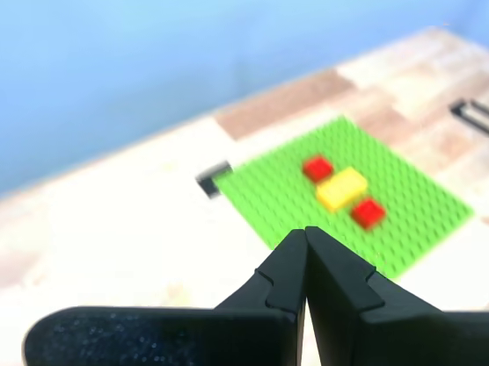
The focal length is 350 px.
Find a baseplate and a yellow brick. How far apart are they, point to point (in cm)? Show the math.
Baseplate: pixel (269, 189), depth ≈ 47.9 cm
Yellow brick: pixel (347, 184), depth ≈ 46.1 cm
Offset in the image plane ≈ 10.4 cm
Depth offset = 47.9 - 46.1 = 1.8 cm
Straight-line distance = √(offset in the image plane² + depth offset²) = √(10.4² + 1.8²) = 10.6 cm
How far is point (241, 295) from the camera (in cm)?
6.2
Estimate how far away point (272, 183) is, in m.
0.487
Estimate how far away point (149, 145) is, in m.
0.538
